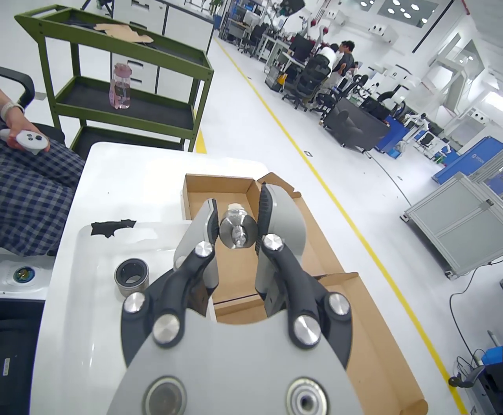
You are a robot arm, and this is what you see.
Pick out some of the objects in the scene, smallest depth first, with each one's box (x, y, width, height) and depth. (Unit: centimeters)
- white plastic tray: [57, 221, 133, 194]; 25.9 cm
- open cardboard box: [183, 173, 245, 242]; 36.7 cm
- green utility cart: [15, 5, 199, 153]; 89.4 cm
- pink water bottle: [109, 63, 23, 46]; 92.9 cm
- black office chair: [282, 55, 49, 57]; 335.3 cm
- black office chair: [310, 75, 58, 45]; 373.3 cm
- black office chair: [239, 23, 30, 34]; 498.9 cm

